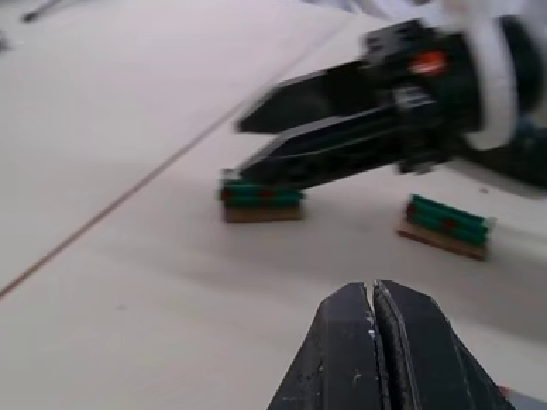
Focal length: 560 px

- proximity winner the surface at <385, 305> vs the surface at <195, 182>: the surface at <385, 305>
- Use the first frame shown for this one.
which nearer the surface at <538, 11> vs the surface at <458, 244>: the surface at <538, 11>
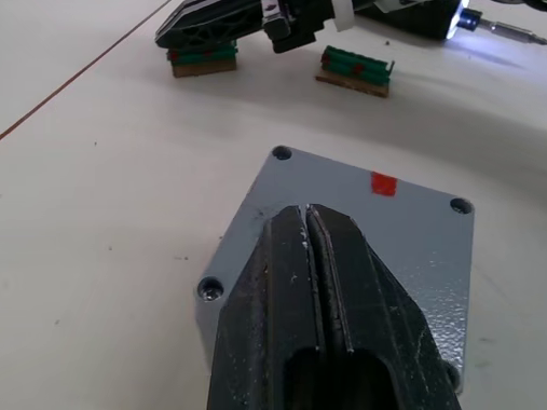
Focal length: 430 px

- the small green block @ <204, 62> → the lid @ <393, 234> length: 8 in
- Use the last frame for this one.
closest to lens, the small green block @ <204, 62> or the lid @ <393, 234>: the lid
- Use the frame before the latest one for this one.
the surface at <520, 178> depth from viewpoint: 14 in
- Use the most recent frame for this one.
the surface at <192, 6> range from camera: 10 in
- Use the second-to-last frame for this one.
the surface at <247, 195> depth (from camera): 12 in
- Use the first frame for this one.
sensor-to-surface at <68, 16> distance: 21 in
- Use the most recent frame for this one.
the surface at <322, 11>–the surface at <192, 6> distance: 3 in
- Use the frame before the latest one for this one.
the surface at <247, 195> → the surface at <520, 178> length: 7 in
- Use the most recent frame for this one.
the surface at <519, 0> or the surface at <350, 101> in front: the surface at <519, 0>
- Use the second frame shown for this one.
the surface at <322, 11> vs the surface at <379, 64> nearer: the surface at <322, 11>
